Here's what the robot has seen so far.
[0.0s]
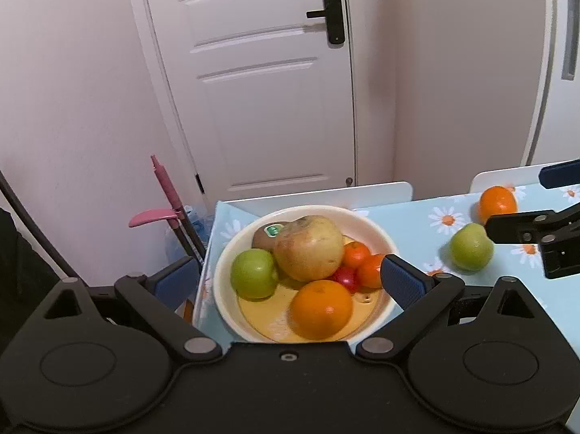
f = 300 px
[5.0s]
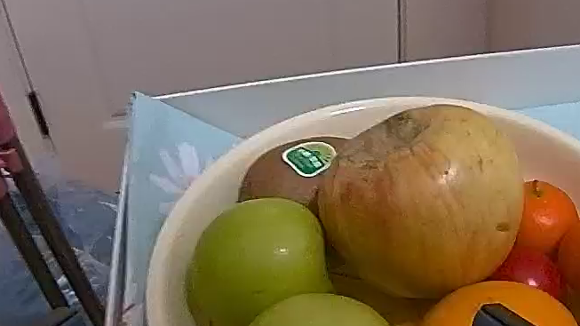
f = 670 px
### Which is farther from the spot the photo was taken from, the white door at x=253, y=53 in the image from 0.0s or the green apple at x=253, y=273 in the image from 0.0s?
white door

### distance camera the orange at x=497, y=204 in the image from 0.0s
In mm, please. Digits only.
328

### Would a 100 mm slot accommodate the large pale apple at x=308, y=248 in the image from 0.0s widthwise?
Yes

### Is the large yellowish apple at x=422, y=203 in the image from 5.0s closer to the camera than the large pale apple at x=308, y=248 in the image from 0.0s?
Yes

